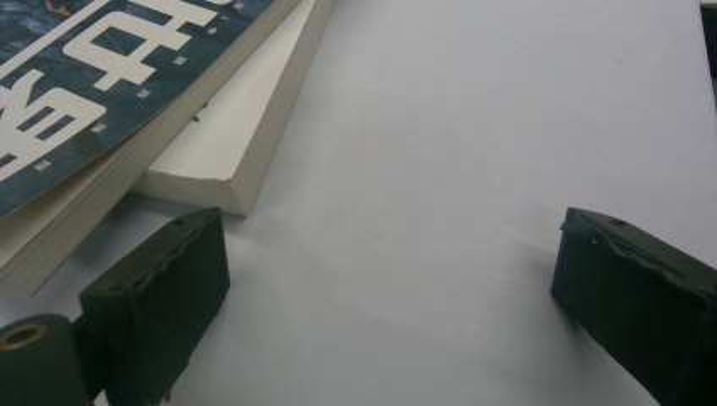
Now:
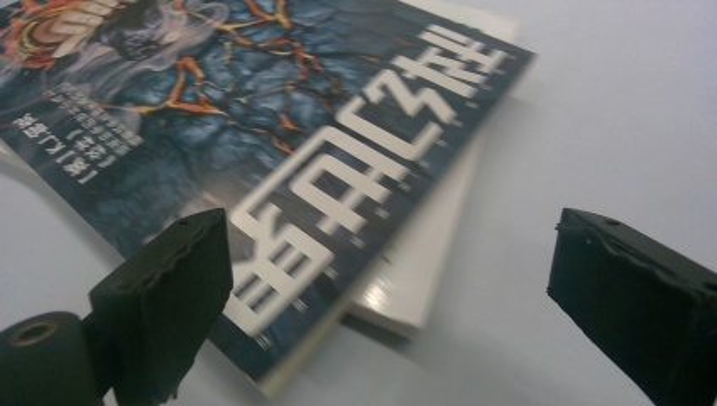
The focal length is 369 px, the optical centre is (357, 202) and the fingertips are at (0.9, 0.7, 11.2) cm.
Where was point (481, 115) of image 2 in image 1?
out of view
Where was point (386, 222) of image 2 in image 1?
[183, 68]
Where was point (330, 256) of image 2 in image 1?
[102, 112]
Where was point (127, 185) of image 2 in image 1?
out of view
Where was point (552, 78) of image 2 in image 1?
out of view
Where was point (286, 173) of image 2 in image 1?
[59, 36]
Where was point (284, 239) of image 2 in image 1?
[45, 103]
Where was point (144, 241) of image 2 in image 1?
out of view
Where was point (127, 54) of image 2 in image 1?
out of view
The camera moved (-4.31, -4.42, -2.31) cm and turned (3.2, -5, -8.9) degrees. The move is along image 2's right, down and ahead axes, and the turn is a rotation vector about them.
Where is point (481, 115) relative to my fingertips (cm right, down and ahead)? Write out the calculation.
Match in image 1: out of view, so can't triangulate
Depth by eye ≈ 15.5 cm
Right of the camera = (x - centre x) × depth / focal length = (481 - 357) × 15.5 / 369 = 5.2 cm
Down from the camera = (y - centre y) × depth / focal length = (115 - 202) × 15.5 / 369 = -3.7 cm
From the fingertips = (right, down, depth) - fingertips = (5.2, -3.7, 15.5) - (0.9, 0.7, 11.2) = (4.3, -4.4, 4.3) cm
Between the fingers? no
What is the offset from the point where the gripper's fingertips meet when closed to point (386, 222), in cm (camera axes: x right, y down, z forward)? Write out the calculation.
Match in image 1: (183, 68)
Lens distortion: small
Without the rotation = (183, 68) rotated by (-3.2, 5, 8.9) degrees = (243, 73)
Parallax in y = 73 - 222 = -149 px
Pixels from centre = 73 - 202 = -129 px
Depth = (focal length × move down - pixels from centre × move ahead) / parallax = (369 × (-4.42) - (-129) × (-2.31)) / (-149) = (-1630.98 - 297.99) / (-149) = -1928.97 / (-149) = 12.9 cm
Right of the camera = (x - centre x) × depth / focal length = (386 - 357) × 12.9 / 369 = 1.0 cm
Down from the camera = (y - centre y) × depth / focal length = (222 - 202) × 12.9 / 369 = 0.7 cm
From the fingertips = (right, down, depth) - fingertips = (1.0, 0.7, 12.9) - (0.9, 0.7, 11.2) = (0.1, 0.0, 1.7) cm
Between the fingers? no
